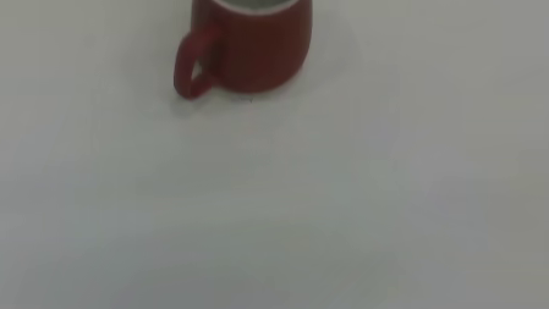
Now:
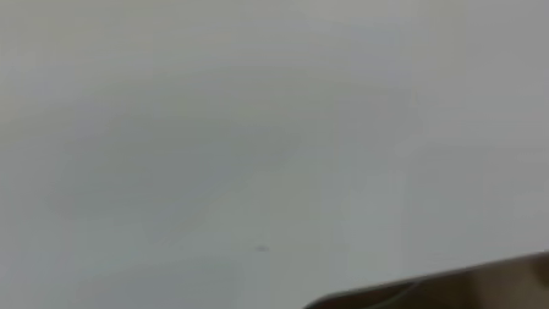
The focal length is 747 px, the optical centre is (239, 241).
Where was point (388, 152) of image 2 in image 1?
[384, 308]
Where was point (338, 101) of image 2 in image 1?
[340, 261]
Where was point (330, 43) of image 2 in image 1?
[335, 210]
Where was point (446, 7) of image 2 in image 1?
[439, 188]
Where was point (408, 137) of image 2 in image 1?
[403, 297]
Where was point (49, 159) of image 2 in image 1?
[75, 293]
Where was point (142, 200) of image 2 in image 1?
out of view
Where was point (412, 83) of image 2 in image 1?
[407, 250]
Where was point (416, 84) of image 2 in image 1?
[411, 251]
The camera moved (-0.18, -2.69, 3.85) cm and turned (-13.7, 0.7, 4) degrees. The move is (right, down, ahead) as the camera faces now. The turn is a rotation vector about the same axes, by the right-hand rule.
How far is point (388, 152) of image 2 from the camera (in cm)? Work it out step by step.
Same point in image 1: (384, 308)
Lens distortion: small
With the camera's turn undone = (384, 308) rotated by (13.7, -0.7, -4) degrees = (374, 118)
Disparity in y = 118 − 152 = -34 px
Pixels from centre = 118 − 241 = -123 px
Depth = (focal length × move down − pixels from centre × move ahead) / disparity = (747 × (-2.69) − (-123) × 3.85) / (-34) = (-2009.43 − (-473.55)) / (-34) = -1535.88 / (-34) = 45.2 cm
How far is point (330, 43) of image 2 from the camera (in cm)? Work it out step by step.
Same point in image 1: (335, 210)
Lens distortion: small
With the camera's turn undone = (335, 210) rotated by (13.7, -0.7, -4) degrees = (321, 19)
Disparity in y = 19 − 43 = -24 px
Pixels from centre = 19 − 241 = -222 px
Depth = (focal length × move down − pixels from centre × move ahead) / disparity = (747 × (-2.69) − (-222) × 3.85) / (-24) = (-2009.43 − (-854.7)) / (-24) = -1154.73 / (-24) = 48.1 cm
